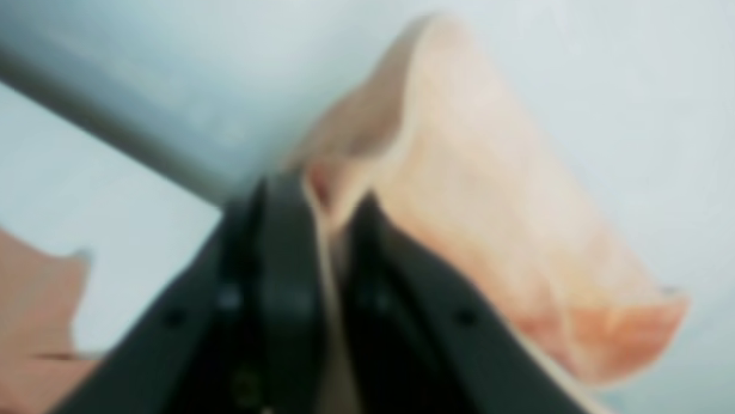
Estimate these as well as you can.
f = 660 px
| the point at column 502, row 393 distance from viewpoint | 7.1 cm |
| relative depth the point at column 98, row 324 wrt the point at column 149, row 339 | 38.3 cm |
| the point at column 102, row 183 camera range | 51.6 cm |
| the point at column 100, row 199 depth from viewpoint | 50.8 cm |
